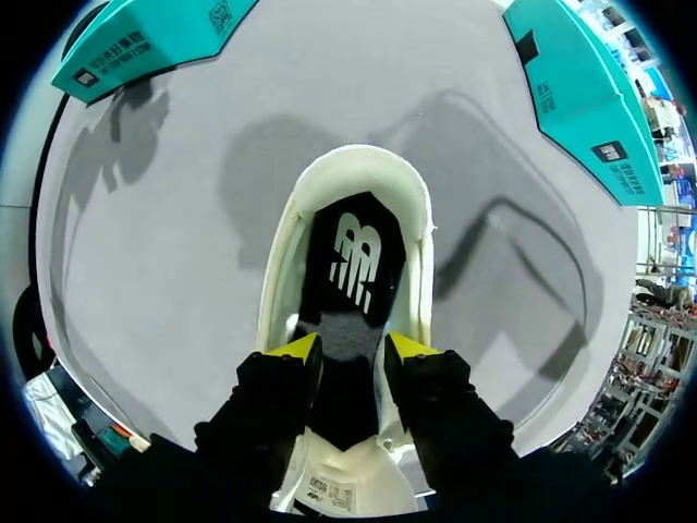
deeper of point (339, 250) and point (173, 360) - point (173, 360)
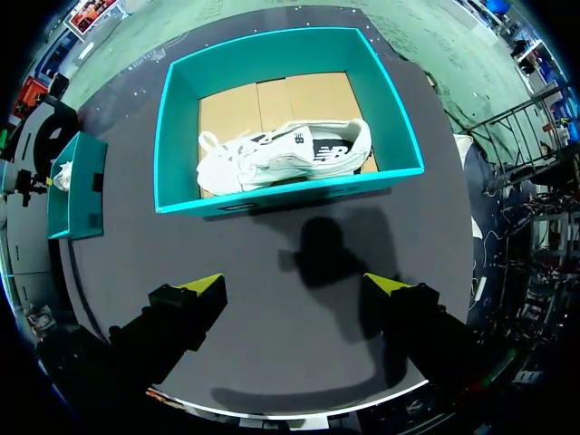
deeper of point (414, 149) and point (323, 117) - point (323, 117)
